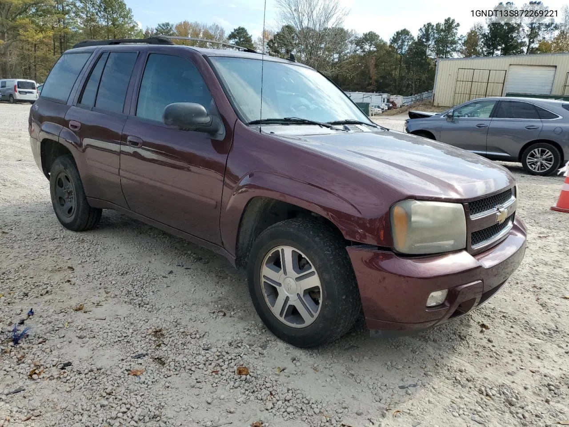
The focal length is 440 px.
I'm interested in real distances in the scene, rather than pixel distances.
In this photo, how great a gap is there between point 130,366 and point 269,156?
1.49m

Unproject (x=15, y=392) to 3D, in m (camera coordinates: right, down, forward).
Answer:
(-1.41, 0.94, 2.29)

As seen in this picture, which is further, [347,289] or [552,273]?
[552,273]

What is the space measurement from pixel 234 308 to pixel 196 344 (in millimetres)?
520

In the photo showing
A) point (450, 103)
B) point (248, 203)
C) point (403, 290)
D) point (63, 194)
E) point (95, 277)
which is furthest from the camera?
point (450, 103)

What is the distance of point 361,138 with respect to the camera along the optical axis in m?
3.17

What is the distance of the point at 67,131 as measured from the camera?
432 cm

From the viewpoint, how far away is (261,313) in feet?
9.39

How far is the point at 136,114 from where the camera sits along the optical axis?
3.64 m

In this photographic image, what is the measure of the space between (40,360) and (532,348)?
3087 millimetres

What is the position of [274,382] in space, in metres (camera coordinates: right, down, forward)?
(-0.06, 0.95, 2.45)

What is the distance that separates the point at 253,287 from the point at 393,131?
6.18ft

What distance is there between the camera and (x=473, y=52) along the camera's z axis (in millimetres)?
62031

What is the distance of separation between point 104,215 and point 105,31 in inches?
2110

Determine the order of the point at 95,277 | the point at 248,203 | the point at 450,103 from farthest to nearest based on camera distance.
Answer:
the point at 450,103
the point at 95,277
the point at 248,203

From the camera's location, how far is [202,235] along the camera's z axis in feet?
10.7

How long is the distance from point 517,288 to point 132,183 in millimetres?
3400

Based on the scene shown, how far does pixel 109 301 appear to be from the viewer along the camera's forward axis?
326 cm

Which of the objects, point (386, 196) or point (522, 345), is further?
point (522, 345)

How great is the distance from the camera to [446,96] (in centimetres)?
3550

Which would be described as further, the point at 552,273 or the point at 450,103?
the point at 450,103

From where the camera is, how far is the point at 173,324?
2.99 metres

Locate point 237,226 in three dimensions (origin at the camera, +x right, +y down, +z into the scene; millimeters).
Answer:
(-315, 88, 2930)
